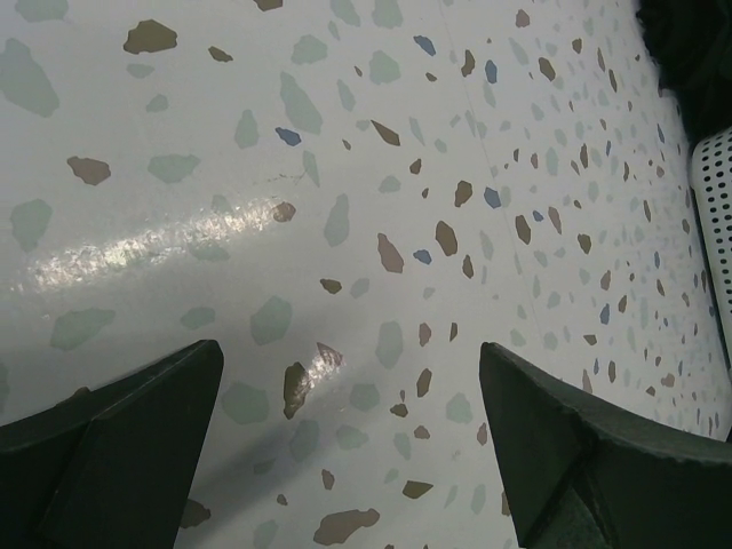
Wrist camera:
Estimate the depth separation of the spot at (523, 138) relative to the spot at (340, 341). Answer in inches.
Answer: 4.0 inches
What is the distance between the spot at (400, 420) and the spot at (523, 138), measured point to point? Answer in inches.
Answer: 7.7 inches
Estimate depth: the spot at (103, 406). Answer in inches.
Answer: 3.5 inches
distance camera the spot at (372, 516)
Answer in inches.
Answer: 7.3 inches
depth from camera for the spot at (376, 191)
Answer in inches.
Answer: 8.1 inches
